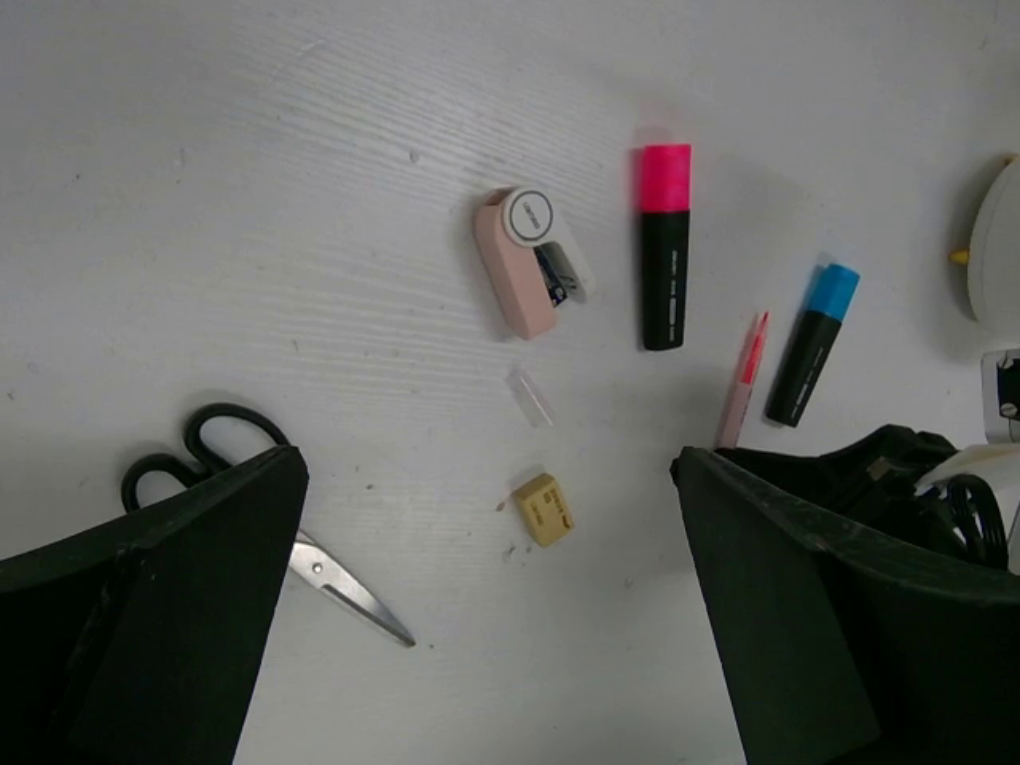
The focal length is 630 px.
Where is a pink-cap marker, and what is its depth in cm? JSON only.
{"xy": [665, 247], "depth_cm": 31.9}
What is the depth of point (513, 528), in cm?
32.9
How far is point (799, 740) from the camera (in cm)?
8.9
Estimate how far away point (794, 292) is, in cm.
39.0
